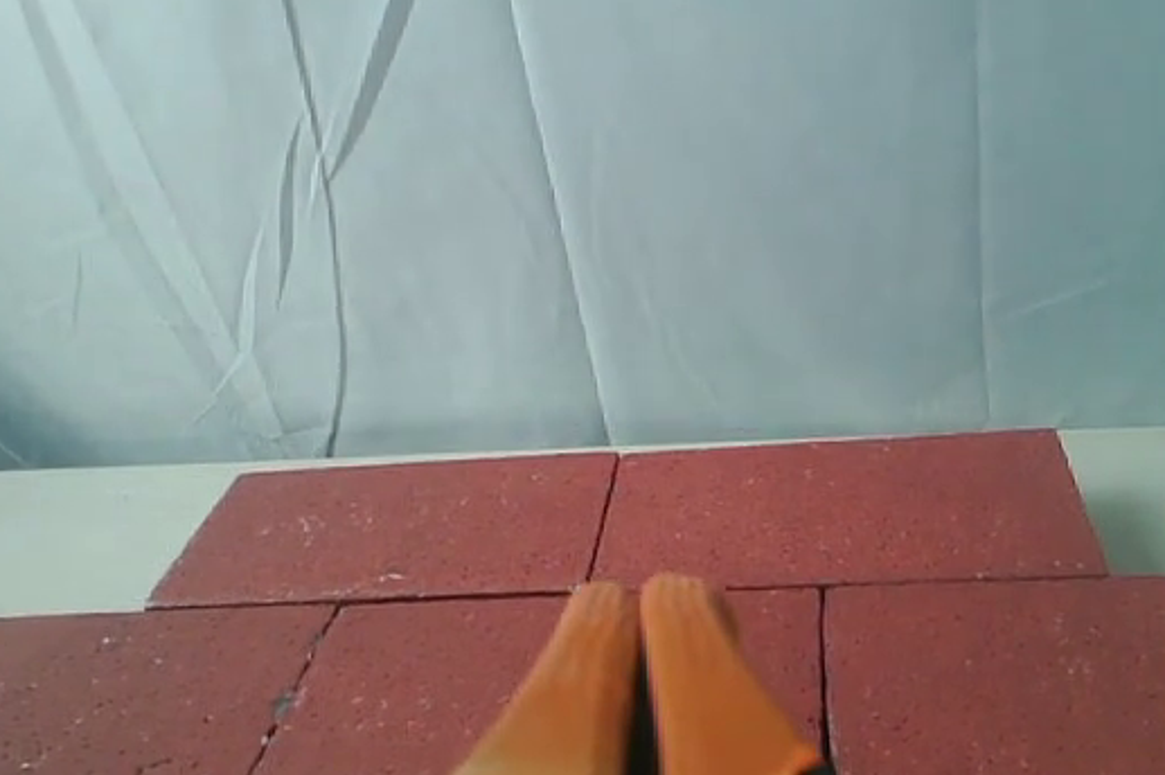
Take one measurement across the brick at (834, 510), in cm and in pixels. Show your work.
Real size ≈ 23.6 cm
Opposite edges: (608, 517), (1083, 504)
Apparent size = √((1083 − 608)² + (517 − 504)²) = 475 px
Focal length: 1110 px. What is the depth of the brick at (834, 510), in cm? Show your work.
Distance from the camera = focal length × real size ÷ apparent size = 1110 × 23.6 ÷ 475 = 55.1 cm
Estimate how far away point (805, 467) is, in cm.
60.0
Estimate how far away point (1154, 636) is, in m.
0.459
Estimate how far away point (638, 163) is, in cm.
64.2
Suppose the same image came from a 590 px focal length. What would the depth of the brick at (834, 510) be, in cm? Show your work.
Distance from the camera = focal length × real size ÷ apparent size = 590 × 23.6 ÷ 475 = 29.3 cm
